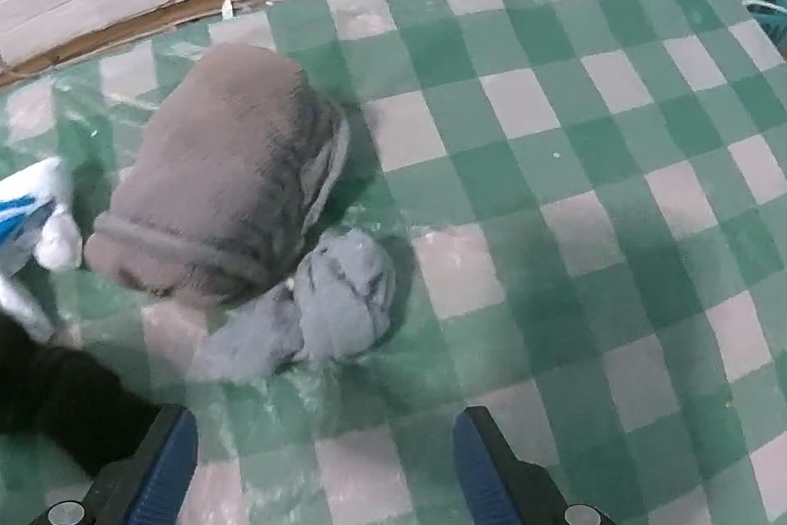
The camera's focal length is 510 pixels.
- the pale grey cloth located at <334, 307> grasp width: 3.2 cm
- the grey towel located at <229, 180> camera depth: 15.9 cm
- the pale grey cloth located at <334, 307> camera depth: 17.1 cm
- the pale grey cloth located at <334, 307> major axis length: 6.9 cm
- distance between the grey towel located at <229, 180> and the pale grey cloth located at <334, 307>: 5.5 cm
